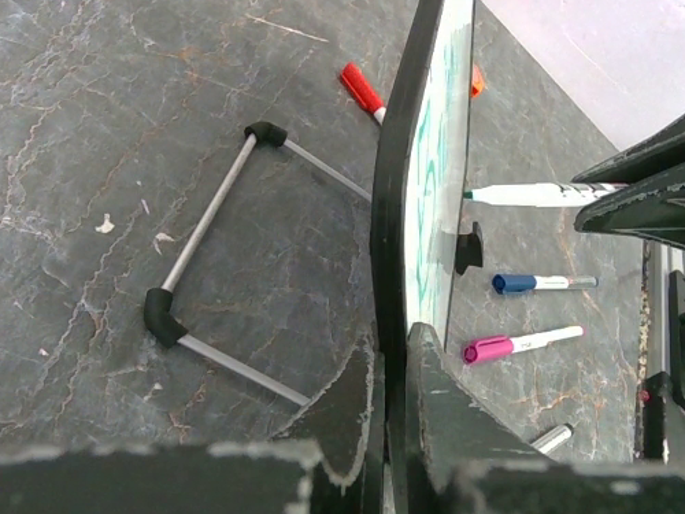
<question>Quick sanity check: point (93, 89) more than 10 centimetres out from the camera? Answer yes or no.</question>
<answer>Yes.</answer>
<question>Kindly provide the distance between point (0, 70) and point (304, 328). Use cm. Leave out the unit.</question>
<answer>18.0</answer>
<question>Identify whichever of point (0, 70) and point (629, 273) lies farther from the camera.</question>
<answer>point (629, 273)</answer>
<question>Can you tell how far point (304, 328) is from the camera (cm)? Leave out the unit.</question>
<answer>30.2</answer>
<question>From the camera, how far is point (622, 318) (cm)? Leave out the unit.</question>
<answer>50.8</answer>
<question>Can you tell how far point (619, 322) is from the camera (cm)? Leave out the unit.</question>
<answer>50.1</answer>
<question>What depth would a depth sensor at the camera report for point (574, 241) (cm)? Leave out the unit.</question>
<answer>52.8</answer>
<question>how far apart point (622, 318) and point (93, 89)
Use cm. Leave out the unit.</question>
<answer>44.5</answer>
